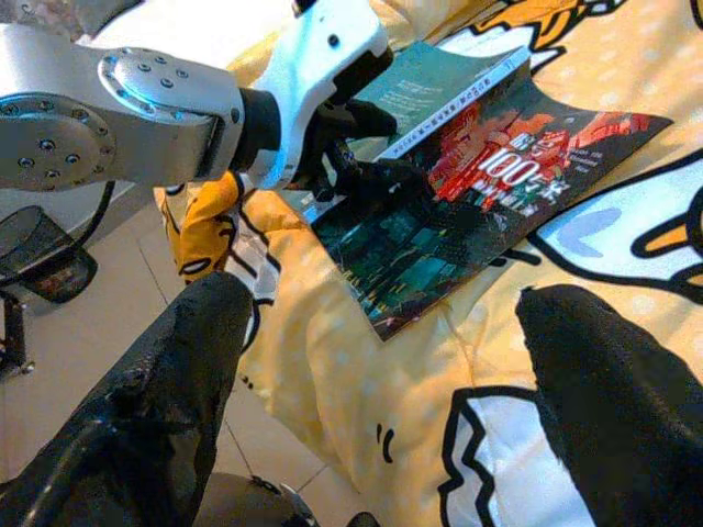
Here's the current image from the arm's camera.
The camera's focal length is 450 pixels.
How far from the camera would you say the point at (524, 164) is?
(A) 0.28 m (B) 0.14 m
A
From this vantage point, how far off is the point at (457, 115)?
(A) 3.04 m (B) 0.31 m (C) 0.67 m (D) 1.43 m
B
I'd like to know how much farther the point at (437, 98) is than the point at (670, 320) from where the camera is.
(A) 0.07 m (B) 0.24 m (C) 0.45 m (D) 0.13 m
D
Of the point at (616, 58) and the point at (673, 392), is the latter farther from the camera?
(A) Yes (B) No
B
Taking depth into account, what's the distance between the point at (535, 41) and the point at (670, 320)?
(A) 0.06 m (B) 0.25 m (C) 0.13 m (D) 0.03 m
B
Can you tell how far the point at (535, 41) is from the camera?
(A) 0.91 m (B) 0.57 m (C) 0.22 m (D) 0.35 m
D
